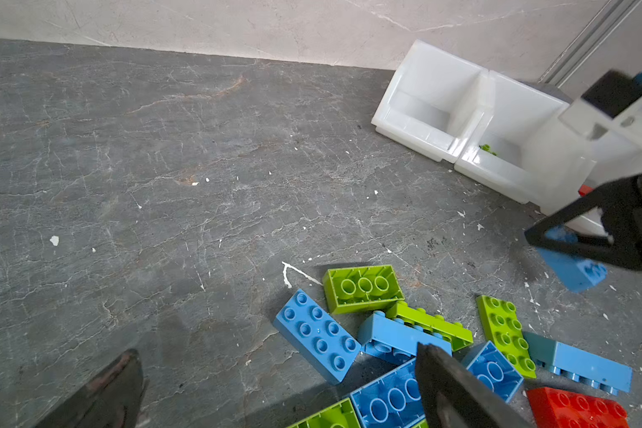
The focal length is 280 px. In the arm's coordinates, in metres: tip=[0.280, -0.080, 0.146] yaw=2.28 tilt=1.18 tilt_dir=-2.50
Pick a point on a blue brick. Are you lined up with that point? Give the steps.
Blue brick: at (304, 323)
Going straight down, the gripper lands at: (251, 421)
Gap right in the picture ~ 0.035 m
Gap up in the picture ~ 0.057 m
Picture right, in the arm's axes = (cos(yaw), sin(yaw)) = (cos(2.28), sin(2.28)) = (-0.651, 0.759)
Picture up, in the arm's axes = (-sin(yaw), cos(yaw)) = (-0.759, -0.651)
Move = gap right * picture right + gap up * picture up = 0.035 * (-0.651, 0.759) + 0.057 * (-0.759, -0.651) = (-0.066, -0.011) m
Target = tip + move = (0.280, -0.080) + (-0.066, -0.011) = (0.214, -0.091) m
Length of the move = sqrt((-0.066)**2 + (-0.011)**2) = 0.067 m
Lined up (within 0.02 m)? 0.067 >= 0.02, so no
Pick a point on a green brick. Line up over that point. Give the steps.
Green brick: at (360, 288)
Going straight down, the gripper lands at: (251, 421)
Gap right in the picture ~ 0.087 m
Gap up in the picture ~ 0.086 m
Picture right, in the arm's axes = (cos(yaw), sin(yaw)) = (cos(2.28), sin(2.28)) = (-0.651, 0.759)
Picture up, in the arm's axes = (-sin(yaw), cos(yaw)) = (-0.759, -0.651)
Move = gap right * picture right + gap up * picture up = 0.087 * (-0.651, 0.759) + 0.086 * (-0.759, -0.651) = (-0.122, 0.010) m
Target = tip + move = (0.280, -0.080) + (-0.122, 0.010) = (0.158, -0.070) m
Length of the move = sqrt((-0.122)**2 + 0.010**2) = 0.122 m
Already lined up (within 0.02 m)? 0.122 >= 0.02, so no
